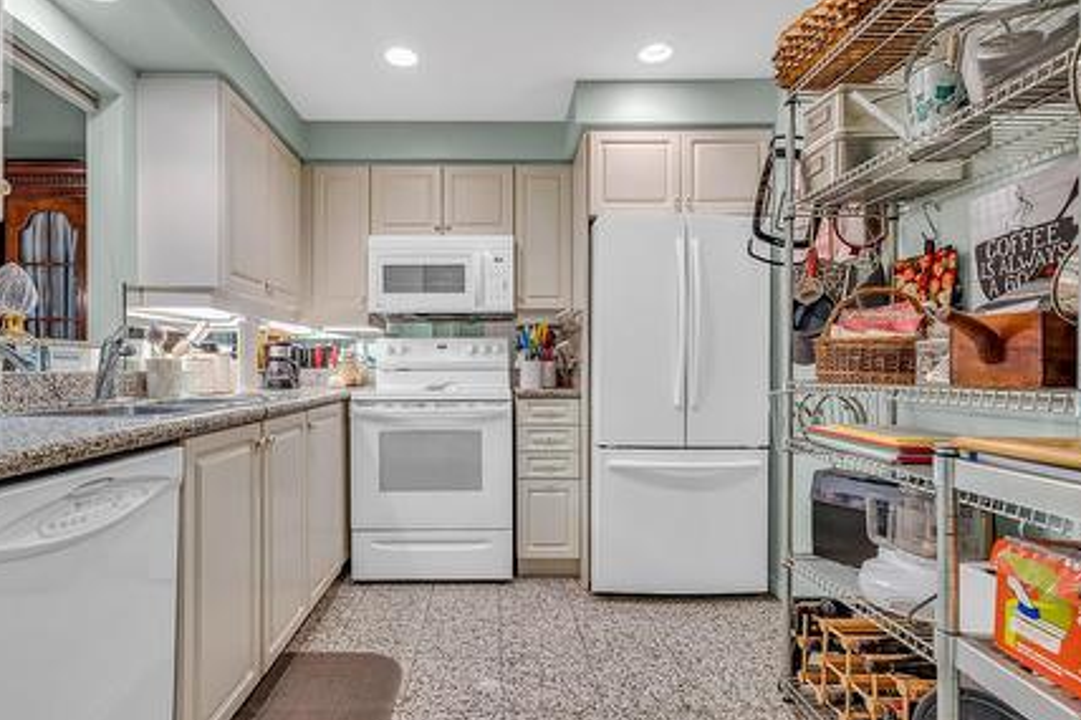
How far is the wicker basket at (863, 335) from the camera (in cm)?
166.1
